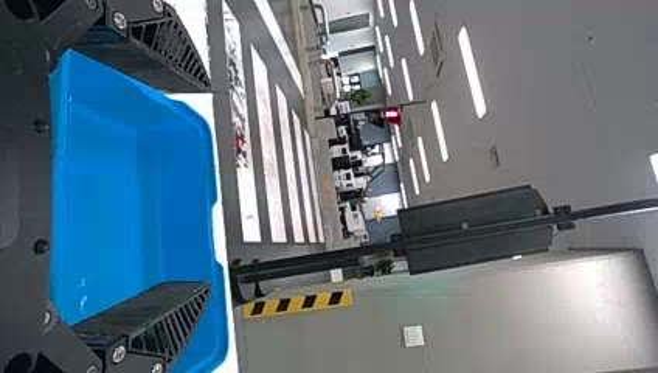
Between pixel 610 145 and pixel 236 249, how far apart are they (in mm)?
2777

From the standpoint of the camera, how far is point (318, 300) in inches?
93.24

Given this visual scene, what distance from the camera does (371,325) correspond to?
7.502ft

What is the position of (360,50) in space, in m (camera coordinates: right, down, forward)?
(0.596, -3.019, 7.556)

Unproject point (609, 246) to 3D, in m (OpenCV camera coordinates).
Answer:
(2.012, 0.449, 2.445)

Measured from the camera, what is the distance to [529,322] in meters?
2.167

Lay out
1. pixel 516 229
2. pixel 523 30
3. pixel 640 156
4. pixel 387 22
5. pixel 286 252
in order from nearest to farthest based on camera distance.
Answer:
pixel 516 229 < pixel 640 156 < pixel 523 30 < pixel 286 252 < pixel 387 22

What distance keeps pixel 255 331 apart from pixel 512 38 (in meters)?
3.595

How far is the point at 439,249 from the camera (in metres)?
1.665

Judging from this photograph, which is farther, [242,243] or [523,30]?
[523,30]

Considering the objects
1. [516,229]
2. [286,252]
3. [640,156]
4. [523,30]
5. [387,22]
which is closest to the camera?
[516,229]

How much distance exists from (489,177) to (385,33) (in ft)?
13.749

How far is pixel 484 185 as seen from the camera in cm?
479.7

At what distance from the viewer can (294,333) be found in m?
2.345

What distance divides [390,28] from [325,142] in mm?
2810

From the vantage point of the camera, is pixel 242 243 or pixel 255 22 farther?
pixel 255 22

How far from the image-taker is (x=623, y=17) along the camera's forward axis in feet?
6.818

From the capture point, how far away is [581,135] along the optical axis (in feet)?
8.575

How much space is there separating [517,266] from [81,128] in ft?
8.464

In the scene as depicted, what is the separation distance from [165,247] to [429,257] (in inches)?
57.21

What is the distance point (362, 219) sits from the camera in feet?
26.749

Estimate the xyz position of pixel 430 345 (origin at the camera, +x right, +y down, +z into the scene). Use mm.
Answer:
(636, 1061, 2213)
